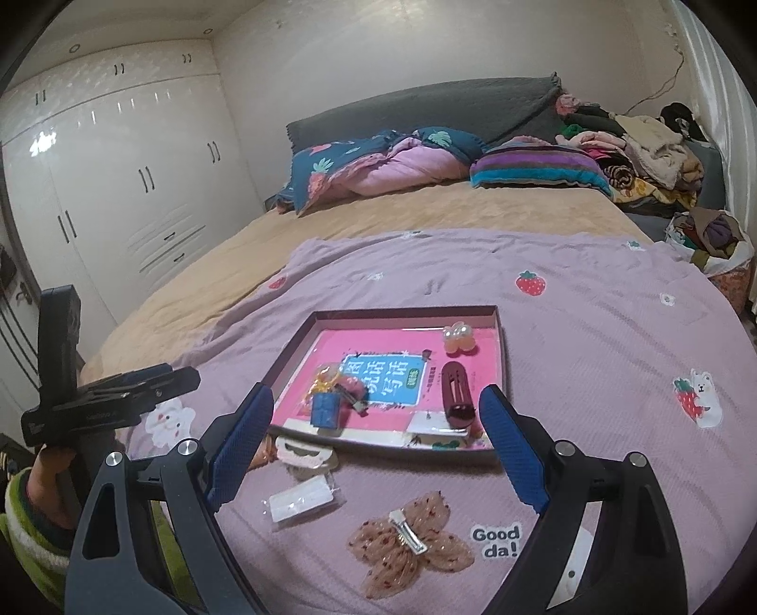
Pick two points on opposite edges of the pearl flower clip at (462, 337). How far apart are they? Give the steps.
True size: about 4.1 cm
Endpoints: (443, 341), (473, 335)
Size in the image = sqrt((473 - 443)^2 + (341 - 335)^2) = 31 px
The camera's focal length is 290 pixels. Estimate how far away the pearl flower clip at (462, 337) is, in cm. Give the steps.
Depth = focal length * true size / size in the image = 290 * 4.1 / 31 = 38.4 cm
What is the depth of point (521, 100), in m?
1.387
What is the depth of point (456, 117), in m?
1.613
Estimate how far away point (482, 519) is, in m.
0.199
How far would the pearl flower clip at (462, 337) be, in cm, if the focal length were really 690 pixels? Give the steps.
Depth = focal length * true size / size in the image = 690 * 4.1 / 31 = 91.3 cm
